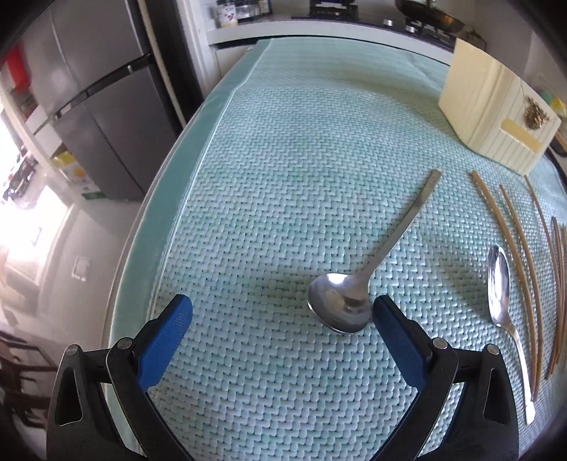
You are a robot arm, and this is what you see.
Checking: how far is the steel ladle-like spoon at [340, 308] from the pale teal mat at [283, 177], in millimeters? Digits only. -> 103
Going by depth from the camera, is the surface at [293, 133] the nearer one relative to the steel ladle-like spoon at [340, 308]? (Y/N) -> N
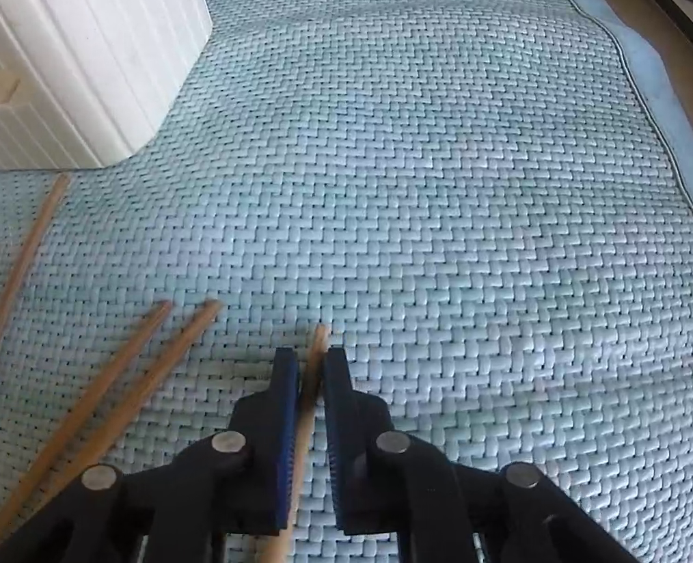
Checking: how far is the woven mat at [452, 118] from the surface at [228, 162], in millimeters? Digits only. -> 100
